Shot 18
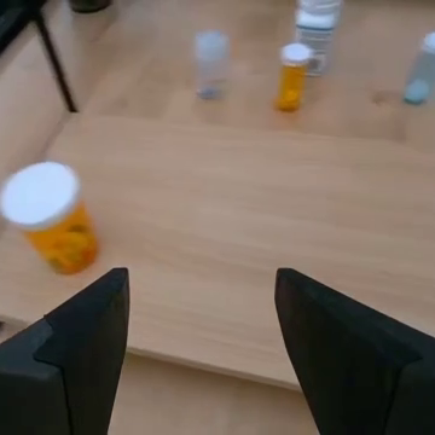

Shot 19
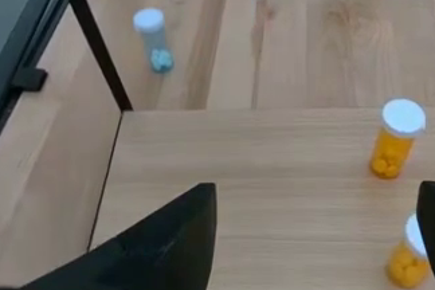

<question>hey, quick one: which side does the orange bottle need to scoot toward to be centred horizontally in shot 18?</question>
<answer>Right</answer>
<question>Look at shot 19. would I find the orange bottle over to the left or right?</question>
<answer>Right</answer>
